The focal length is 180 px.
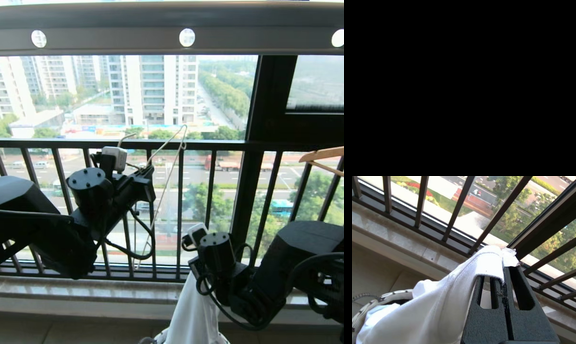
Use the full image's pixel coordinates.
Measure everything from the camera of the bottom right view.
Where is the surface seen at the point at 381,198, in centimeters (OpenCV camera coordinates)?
(-27.2, -20.6, 63.4)

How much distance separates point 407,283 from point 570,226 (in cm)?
65.8

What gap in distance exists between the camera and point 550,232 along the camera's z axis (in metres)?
0.52

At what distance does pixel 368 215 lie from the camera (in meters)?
0.66

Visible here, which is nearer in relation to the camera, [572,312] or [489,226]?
[489,226]

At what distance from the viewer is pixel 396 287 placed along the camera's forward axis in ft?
2.60

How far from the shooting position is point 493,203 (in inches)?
20.04

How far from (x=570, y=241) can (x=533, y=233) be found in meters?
0.11

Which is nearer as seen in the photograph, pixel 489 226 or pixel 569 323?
pixel 489 226

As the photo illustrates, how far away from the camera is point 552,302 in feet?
2.48

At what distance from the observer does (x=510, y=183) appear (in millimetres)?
444

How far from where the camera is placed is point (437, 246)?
0.68 m

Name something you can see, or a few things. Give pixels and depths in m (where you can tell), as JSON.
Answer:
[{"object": "T-shirt", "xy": [434, 315]}, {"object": "basket", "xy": [353, 330], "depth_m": 0.533}]

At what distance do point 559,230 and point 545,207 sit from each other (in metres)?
0.08

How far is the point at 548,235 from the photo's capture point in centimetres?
52.5

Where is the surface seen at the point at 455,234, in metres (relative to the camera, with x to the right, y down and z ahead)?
(-0.027, -0.087, 0.639)

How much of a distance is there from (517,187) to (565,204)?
0.419 ft
